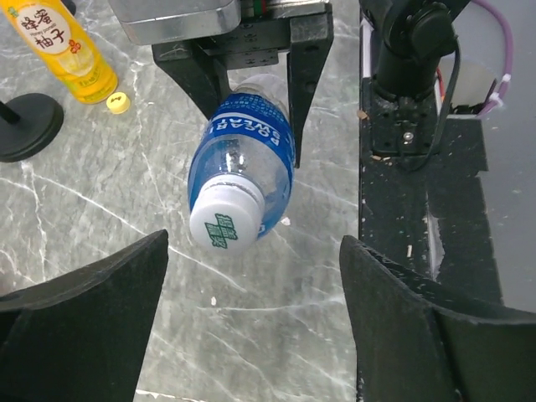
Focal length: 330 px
Query: In a horizontally flipped copy of this image, which side of the white cap near (226, 218) would the small yellow cap near (118, 102) be on, right or left?
Result: Right.
Query: To pass between the small yellow cap near (118, 102) and the white cap near (226, 218) without going around either, which side of the white cap near (226, 218) should the fingers skim past, left or right?
Result: Left.
Query: If the picture were mirrored top-to-bottom, would the small yellow cap near (118, 102) then sit nearer the bottom edge than the bottle near (240, 177)?
Result: Yes.
Query: A horizontal line sweeps up the photo from the bottom edge. Which of the white cap near (226, 218) or the small yellow cap near (118, 102) does it touch first?
Result: The white cap.
